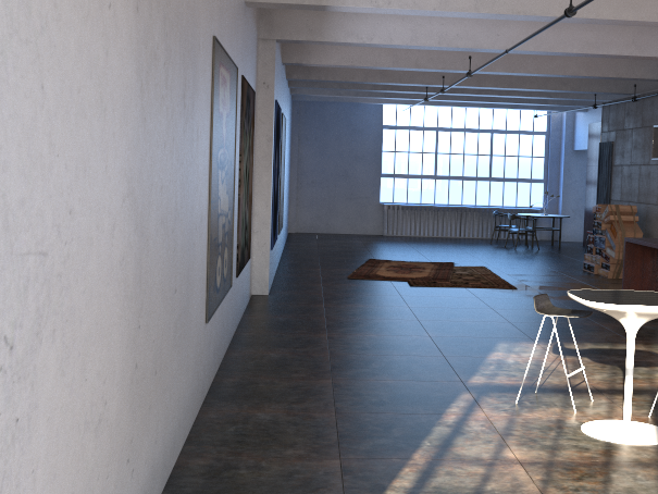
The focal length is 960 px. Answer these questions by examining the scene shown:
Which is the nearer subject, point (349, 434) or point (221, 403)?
point (349, 434)

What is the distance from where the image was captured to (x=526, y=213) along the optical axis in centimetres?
2443

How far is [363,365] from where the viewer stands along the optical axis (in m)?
8.73

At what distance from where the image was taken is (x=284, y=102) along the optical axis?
59.2 ft

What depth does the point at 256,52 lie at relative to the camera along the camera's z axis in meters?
12.4

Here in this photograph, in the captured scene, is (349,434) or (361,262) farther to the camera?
(361,262)

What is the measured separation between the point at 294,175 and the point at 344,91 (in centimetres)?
405

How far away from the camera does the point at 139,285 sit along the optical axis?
14.2ft

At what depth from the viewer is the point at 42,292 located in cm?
275

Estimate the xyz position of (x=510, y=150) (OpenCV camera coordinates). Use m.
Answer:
(5.02, -2.66, 26.32)

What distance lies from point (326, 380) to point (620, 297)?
265 cm

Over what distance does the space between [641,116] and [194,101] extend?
13286 millimetres

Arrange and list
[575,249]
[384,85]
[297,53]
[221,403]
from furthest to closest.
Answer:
[575,249] > [384,85] > [297,53] > [221,403]

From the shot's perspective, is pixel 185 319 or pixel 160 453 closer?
pixel 160 453

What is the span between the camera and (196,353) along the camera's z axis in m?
6.67

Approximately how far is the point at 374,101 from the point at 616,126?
7.27 metres

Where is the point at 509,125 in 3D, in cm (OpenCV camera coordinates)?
(498, -335, 2626)

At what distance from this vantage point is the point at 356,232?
2630 cm

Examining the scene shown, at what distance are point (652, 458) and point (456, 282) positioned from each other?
935 cm

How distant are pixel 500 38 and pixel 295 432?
8.11 m

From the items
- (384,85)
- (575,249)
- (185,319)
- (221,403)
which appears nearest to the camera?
(185,319)

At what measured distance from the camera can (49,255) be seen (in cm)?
280

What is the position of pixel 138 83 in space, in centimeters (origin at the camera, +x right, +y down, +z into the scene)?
(-80, -69, 411)
